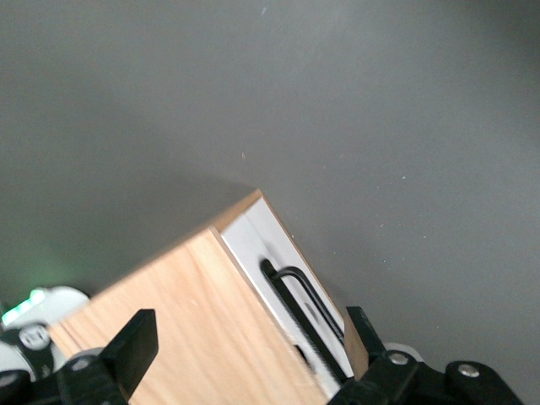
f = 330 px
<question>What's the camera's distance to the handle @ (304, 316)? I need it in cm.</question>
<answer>Somewhere near 38 cm.</answer>
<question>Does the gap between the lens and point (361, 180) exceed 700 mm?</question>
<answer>No.</answer>
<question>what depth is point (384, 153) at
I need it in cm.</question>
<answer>The depth is 46 cm.</answer>
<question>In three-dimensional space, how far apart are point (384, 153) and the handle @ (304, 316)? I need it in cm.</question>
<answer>Just about 25 cm.</answer>
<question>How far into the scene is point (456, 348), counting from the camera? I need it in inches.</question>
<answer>Its depth is about 20 in.</answer>
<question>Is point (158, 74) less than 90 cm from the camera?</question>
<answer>Yes.</answer>
